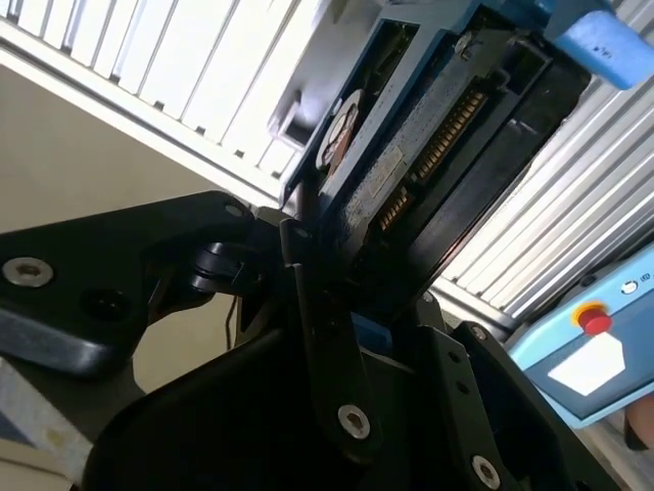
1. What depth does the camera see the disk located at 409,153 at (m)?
0.107 m.
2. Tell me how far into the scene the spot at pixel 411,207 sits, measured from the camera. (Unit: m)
0.106 m.
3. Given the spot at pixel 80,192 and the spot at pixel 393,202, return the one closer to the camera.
The spot at pixel 393,202.
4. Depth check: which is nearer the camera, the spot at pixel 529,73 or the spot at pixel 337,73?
The spot at pixel 529,73.
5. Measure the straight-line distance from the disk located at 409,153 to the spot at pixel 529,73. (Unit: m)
0.033 m.
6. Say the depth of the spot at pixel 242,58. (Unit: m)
0.339 m.
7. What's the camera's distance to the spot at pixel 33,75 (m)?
0.339 m.
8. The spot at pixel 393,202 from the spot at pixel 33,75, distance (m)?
0.377 m.
